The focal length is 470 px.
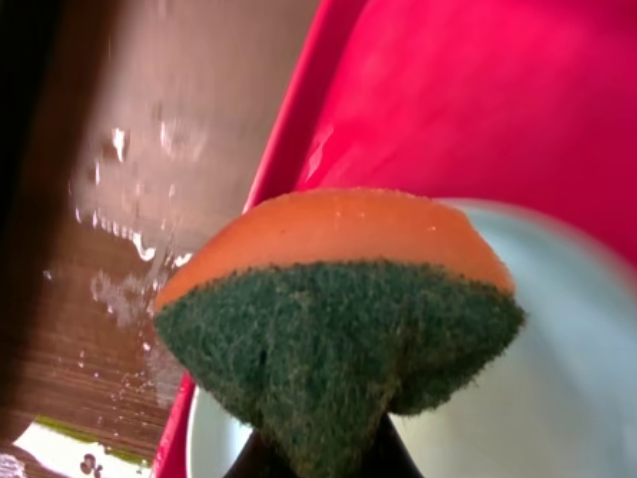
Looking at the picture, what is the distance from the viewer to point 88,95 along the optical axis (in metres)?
0.20

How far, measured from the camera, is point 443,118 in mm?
192

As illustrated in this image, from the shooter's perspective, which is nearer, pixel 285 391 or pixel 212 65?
pixel 285 391

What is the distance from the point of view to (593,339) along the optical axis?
0.602ft

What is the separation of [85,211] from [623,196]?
8.90 inches

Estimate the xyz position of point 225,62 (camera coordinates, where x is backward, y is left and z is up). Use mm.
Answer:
(-201, 40, 76)

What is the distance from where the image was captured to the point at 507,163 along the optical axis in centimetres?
19.0

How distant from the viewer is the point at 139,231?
0.653 ft

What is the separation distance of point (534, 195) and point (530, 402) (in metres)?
0.09

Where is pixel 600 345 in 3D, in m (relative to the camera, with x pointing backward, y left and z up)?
(-0.183, -0.113, -0.043)

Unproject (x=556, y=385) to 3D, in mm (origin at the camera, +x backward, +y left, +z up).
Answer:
(-186, -97, -60)

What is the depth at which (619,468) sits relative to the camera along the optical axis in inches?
7.23

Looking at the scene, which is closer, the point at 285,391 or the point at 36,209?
the point at 285,391

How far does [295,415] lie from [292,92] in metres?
0.14

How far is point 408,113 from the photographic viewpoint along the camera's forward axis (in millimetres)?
193

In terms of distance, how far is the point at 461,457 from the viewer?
0.19m

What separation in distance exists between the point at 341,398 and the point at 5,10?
0.19 meters

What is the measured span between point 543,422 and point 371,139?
5.34 inches

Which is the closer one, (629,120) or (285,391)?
(285,391)

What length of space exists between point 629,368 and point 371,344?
16.8 centimetres

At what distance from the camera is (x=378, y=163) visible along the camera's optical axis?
193 millimetres
